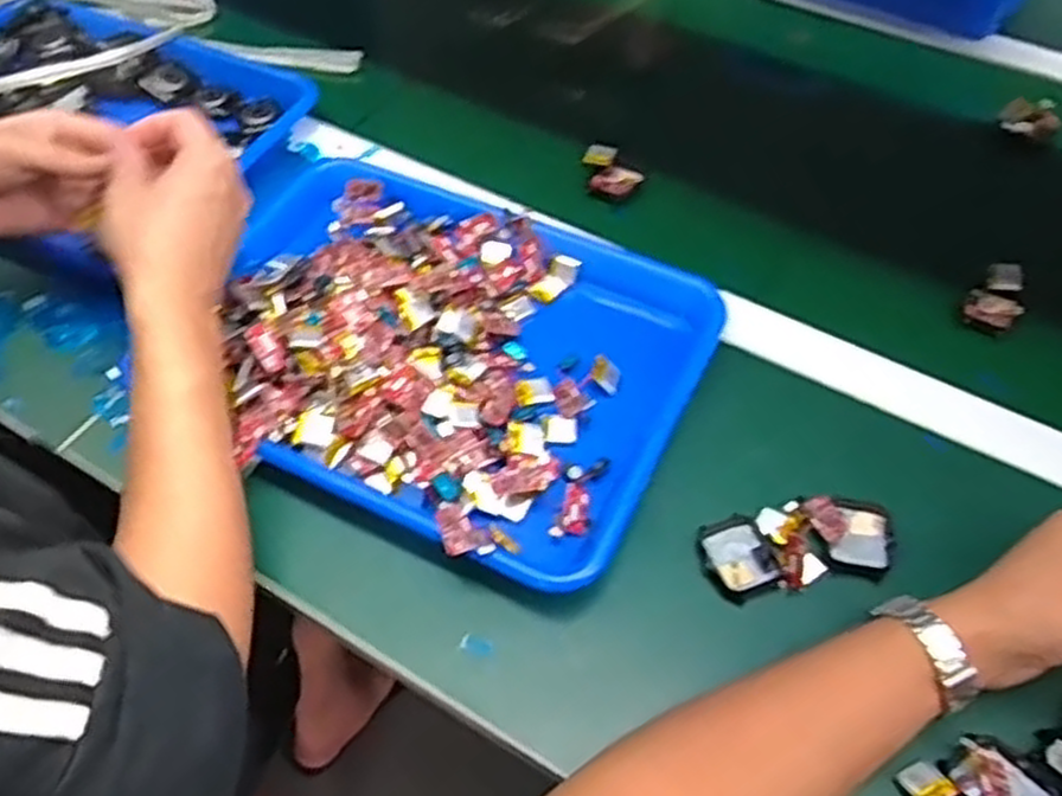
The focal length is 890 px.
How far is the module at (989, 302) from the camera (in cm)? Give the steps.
Endpoints: (993, 263), (993, 333)
Actual span ≈ 5.0 cm
Span in the image = 333 - 263 = 70 px
Distance = focal length × actual span / span in the image = 890 × 5.0 / 70 = 63.6 cm
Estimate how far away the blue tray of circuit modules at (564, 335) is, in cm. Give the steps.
Endpoints: (239, 253), (663, 452)
Actual span ≈ 30.7 cm
Span in the image = √((663 - 239)² + (452 - 253)²) = 468 px
Distance = focal length × actual span / span in the image = 890 × 30.7 / 468 = 58.4 cm
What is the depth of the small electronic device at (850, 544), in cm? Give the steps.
Endpoints: (802, 501), (885, 573)
Actual span ≈ 6.4 cm
Span in the image = √((885 - 802)² + (573 - 501)²) = 110 px
Distance = focal length × actual span / span in the image = 890 × 6.4 / 110 = 51.8 cm
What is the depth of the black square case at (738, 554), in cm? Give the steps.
Endpoints: (711, 524), (750, 598)
Actual span ≈ 4.8 cm
Span in the image = √((750 - 711)² + (598 - 524)²) = 84 px
Distance = focal length × actual span / span in the image = 890 × 4.8 / 84 = 50.9 cm
